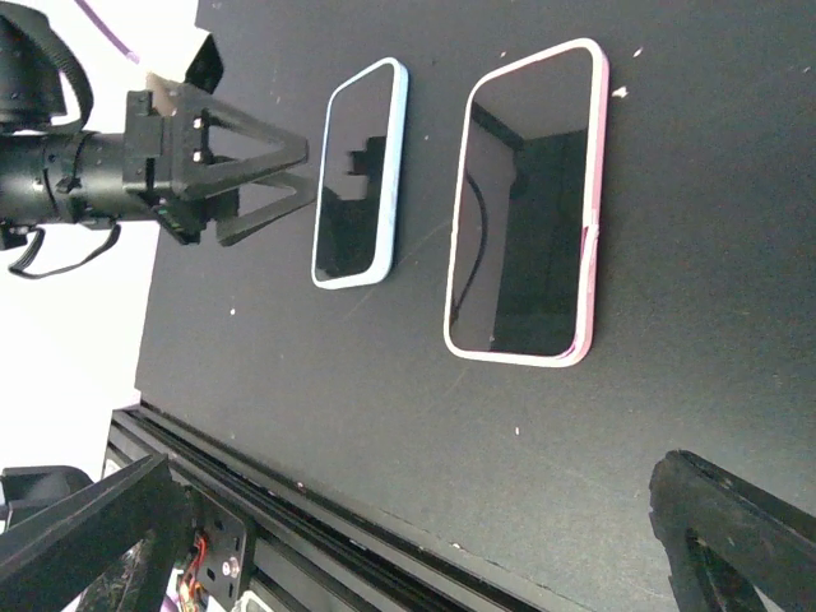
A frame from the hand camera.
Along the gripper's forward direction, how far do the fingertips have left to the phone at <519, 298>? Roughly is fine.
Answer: 143 millimetres
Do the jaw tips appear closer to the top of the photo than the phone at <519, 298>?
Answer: no
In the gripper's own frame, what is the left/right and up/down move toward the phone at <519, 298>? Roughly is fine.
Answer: 49 millimetres to the right, 27 millimetres down
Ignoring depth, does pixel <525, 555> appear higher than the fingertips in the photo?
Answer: no
